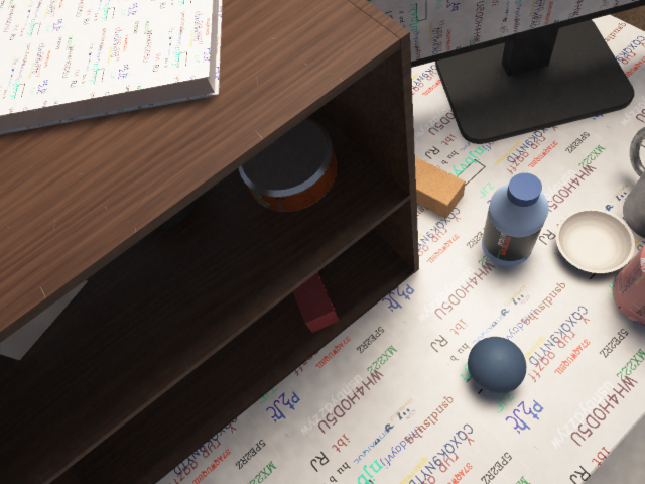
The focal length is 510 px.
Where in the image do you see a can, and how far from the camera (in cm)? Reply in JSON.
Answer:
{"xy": [292, 168], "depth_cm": 43.6}

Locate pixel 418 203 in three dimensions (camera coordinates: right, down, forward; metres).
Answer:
(0.120, -0.049, 0.641)

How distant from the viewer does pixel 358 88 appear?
386 mm

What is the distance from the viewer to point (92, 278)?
468 mm

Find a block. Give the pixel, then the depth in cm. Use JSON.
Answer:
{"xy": [314, 304], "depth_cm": 56.3}

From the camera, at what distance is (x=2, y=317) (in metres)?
0.259

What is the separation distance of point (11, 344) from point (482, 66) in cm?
64.3

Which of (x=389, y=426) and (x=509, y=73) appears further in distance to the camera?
(x=509, y=73)

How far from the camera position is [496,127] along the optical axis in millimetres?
658

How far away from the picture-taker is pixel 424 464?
20.33 inches

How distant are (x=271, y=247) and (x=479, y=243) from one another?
27.9cm

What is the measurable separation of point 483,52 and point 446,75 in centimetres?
6.1

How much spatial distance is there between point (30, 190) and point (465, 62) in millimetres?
599

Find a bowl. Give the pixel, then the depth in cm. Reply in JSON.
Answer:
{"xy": [595, 240], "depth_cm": 57.8}

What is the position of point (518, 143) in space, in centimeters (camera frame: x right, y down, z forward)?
(25.0, -12.5, 65.4)

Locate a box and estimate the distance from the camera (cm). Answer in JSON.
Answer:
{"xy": [437, 188], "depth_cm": 60.9}

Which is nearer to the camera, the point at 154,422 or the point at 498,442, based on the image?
the point at 498,442

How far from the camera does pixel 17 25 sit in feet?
1.102

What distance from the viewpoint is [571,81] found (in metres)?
0.667

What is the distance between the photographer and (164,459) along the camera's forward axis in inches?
22.01

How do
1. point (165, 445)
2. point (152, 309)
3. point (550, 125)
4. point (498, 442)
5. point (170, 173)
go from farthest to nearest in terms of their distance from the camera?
1. point (550, 125)
2. point (165, 445)
3. point (498, 442)
4. point (152, 309)
5. point (170, 173)
